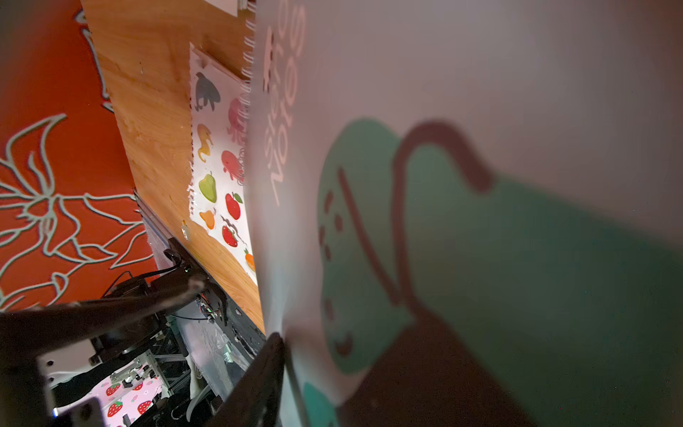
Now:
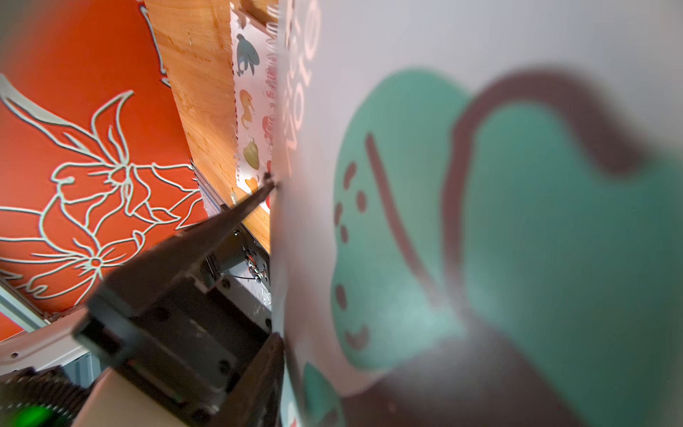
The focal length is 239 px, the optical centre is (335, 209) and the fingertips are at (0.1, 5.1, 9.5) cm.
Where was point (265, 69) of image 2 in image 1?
[226, 107]
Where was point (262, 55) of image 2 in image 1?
[225, 94]
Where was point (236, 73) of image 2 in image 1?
[194, 107]
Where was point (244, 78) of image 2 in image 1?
[203, 113]
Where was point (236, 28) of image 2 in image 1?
[196, 67]
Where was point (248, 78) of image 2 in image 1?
[207, 113]
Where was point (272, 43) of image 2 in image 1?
[247, 85]
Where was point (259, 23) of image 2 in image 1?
[221, 65]
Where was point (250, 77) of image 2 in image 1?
[210, 112]
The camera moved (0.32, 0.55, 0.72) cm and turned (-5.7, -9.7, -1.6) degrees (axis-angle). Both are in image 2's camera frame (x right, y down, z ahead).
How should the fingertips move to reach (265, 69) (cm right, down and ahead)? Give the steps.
Match in image 1: (226, 107)
Lens distortion: small, but non-square pixels can throw off triangulation
Estimated depth ≈ 19.9 cm
Right of the camera ≈ -5.8 cm
Down from the camera ≈ -10.8 cm
From the fingertips = (right, down, depth) − fingertips = (-5.8, -10.8, 19.9) − (0.1, 5.1, 9.5) = (-5.9, -15.9, 10.4) cm
Would closing now pinch that exact spot? no
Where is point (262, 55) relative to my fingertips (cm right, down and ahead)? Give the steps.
Match in image 1: (225, 94)
Lens distortion: small, but non-square pixels can throw off triangulation
Estimated depth ≈ 19.5 cm
Right of the camera ≈ -5.9 cm
Down from the camera ≈ -11.7 cm
From the fingertips = (right, down, depth) − fingertips = (-5.9, -11.7, 19.5) − (0.1, 5.1, 9.5) = (-6.0, -16.8, 10.0) cm
Would closing now pinch that exact spot? no
